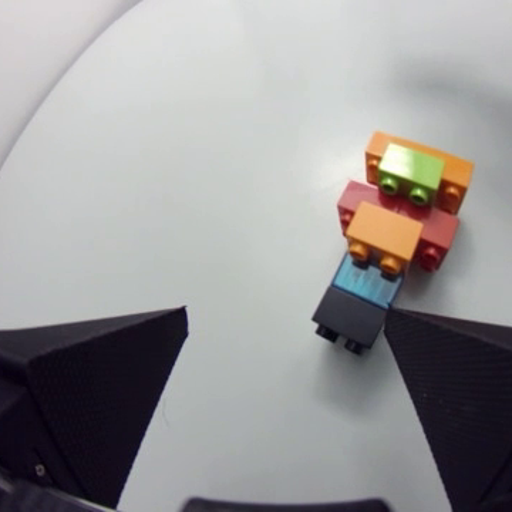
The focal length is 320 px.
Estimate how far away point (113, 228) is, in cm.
26.9
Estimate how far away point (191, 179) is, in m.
0.27
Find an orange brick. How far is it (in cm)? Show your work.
Position in the image: (381, 232)
Endpoints: (349, 226), (414, 251)
Apparent size = √((414 − 349)² + (251 − 226)²) = 70 px
Real size ≈ 3.1 cm
Distance = focal length × real size / apparent size = 320 × 3.1 / 70 = 14.2 cm
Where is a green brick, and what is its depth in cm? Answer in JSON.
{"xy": [410, 169], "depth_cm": 14.8}
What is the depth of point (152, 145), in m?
0.30
